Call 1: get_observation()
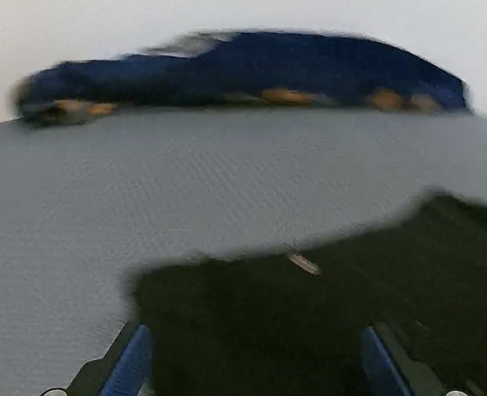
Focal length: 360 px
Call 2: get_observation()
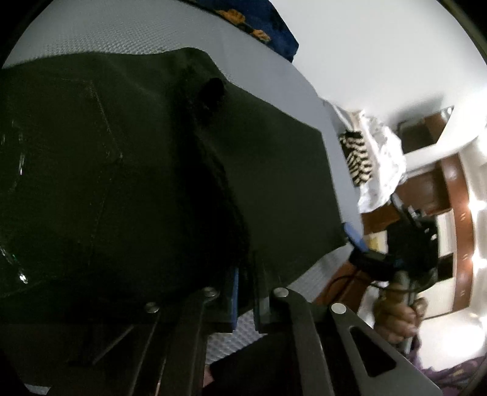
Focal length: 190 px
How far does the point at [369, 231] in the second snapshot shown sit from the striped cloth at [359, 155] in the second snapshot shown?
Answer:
The straight-line distance between the striped cloth at [359, 155] in the second snapshot shown and the point at [369, 231] in the second snapshot shown is 278.5 centimetres.
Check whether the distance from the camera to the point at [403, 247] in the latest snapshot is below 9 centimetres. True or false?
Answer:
False
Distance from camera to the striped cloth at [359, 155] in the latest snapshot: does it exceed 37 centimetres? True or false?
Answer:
True
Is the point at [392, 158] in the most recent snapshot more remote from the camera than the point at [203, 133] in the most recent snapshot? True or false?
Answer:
True
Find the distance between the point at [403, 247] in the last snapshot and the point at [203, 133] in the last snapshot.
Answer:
The Euclidean distance from the point at [403, 247] in the last snapshot to the point at [203, 133] in the last snapshot measures 30.0 centimetres.
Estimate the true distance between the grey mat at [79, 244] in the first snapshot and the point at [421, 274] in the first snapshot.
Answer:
The Euclidean distance from the grey mat at [79, 244] in the first snapshot to the point at [421, 274] in the first snapshot measures 28.9 centimetres.
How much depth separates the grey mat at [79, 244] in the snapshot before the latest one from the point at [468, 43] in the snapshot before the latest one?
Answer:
The front-to-back separation from the grey mat at [79, 244] in the snapshot before the latest one back to the point at [468, 43] in the snapshot before the latest one is 36.4 centimetres.
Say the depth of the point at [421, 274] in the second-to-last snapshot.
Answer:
The photo places the point at [421, 274] in the second-to-last snapshot at a depth of 26.3 centimetres.
